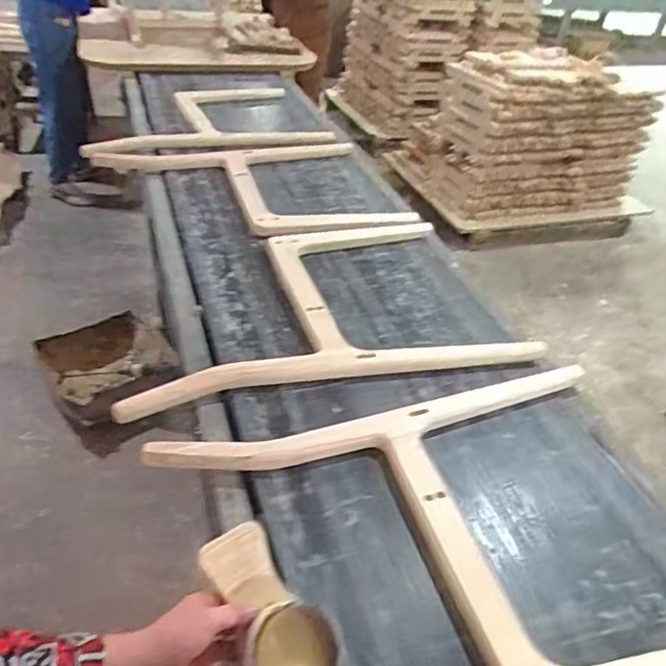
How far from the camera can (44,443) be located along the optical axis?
1695mm

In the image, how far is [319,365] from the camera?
3.373ft

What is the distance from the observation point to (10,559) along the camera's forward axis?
1448 mm

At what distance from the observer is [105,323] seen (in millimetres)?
1950

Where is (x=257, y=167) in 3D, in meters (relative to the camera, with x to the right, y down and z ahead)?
(-0.217, -0.474, 1.679)

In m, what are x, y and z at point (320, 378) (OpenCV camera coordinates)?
(-0.022, 0.082, 1.032)

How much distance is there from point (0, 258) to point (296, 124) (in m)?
1.269

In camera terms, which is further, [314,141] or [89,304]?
[89,304]

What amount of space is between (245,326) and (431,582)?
0.591 meters

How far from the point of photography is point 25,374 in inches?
71.50

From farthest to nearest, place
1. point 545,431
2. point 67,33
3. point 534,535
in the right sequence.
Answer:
point 67,33 → point 545,431 → point 534,535

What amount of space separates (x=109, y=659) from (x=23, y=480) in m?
1.385

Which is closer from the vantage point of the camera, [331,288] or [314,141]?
[331,288]

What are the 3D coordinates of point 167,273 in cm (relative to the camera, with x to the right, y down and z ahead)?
(-38.0, -13.6, 133.8)

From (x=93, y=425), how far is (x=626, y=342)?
222.1 cm

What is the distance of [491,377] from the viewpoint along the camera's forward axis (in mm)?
1074

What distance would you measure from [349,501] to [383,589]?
13.9 cm

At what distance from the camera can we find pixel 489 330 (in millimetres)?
1220

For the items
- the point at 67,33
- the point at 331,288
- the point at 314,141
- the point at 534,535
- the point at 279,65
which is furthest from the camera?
the point at 279,65

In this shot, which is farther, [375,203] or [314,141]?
[314,141]

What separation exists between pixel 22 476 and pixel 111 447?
25.3 cm

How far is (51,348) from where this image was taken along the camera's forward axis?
1917mm

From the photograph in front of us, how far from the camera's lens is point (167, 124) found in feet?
5.772
